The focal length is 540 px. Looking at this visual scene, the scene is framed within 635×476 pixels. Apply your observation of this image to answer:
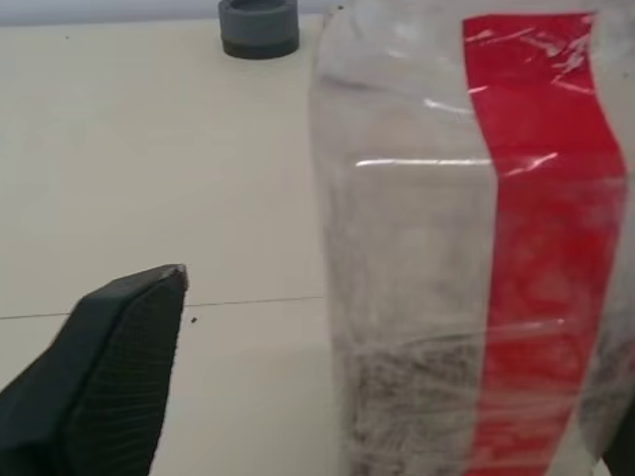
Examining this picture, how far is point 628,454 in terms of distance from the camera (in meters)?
0.074

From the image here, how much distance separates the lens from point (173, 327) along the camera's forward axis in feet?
0.298

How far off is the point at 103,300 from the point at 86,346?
0.010 m

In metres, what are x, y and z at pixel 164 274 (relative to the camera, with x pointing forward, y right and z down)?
(0.091, -0.026, 0.006)

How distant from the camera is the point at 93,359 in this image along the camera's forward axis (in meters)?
0.065

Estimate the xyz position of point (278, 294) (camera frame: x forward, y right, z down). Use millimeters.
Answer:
(211, -15, 22)

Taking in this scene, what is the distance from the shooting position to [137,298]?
78 mm

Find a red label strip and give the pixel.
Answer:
(541, 246)

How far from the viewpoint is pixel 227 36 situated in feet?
1.436

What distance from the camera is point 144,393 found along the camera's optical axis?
77mm

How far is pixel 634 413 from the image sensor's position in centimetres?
7.4

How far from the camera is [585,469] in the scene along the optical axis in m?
0.081
